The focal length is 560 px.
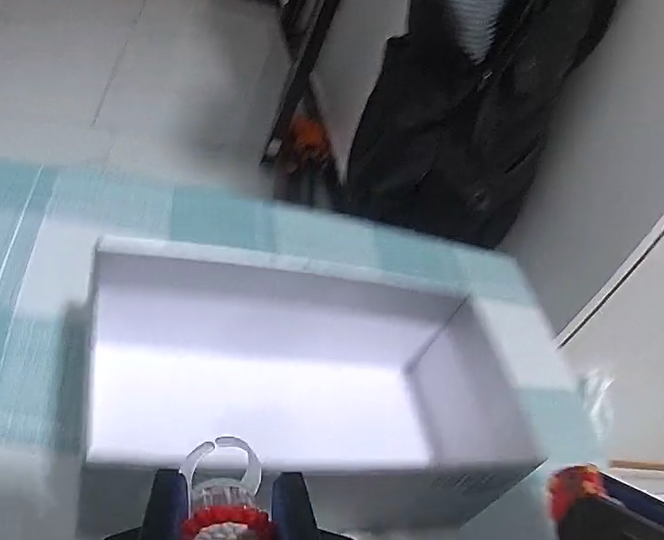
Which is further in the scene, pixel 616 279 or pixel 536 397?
pixel 616 279

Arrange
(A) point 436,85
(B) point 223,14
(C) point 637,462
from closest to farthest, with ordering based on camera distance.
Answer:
(A) point 436,85
(C) point 637,462
(B) point 223,14

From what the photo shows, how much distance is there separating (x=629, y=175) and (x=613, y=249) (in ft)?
0.24

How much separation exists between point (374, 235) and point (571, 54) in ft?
0.99

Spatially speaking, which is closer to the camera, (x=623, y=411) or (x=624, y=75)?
(x=624, y=75)

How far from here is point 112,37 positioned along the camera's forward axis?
1.52 metres

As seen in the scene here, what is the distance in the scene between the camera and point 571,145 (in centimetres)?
56.9

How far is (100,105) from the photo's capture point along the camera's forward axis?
1.20 metres

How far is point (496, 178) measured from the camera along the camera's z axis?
55.8cm

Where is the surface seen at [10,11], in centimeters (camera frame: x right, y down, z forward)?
(-97.7, -89.0, 146.1)

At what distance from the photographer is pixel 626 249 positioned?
0.48 meters

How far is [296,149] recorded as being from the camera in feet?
3.92

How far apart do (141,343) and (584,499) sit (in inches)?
7.69

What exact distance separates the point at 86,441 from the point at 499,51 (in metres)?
0.53

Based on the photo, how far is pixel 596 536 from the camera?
12.8 centimetres

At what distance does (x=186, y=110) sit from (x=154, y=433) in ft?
4.01

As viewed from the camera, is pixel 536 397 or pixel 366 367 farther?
pixel 536 397

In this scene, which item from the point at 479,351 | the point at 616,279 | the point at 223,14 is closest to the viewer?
the point at 479,351

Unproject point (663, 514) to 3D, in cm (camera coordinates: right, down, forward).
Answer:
(11.3, 7.2, 14.7)

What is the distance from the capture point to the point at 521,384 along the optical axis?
0.35 metres

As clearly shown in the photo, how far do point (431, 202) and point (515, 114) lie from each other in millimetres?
134

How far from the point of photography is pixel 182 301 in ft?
0.77

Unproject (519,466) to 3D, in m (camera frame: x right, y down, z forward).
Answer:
(0.078, 0.075, 0.208)
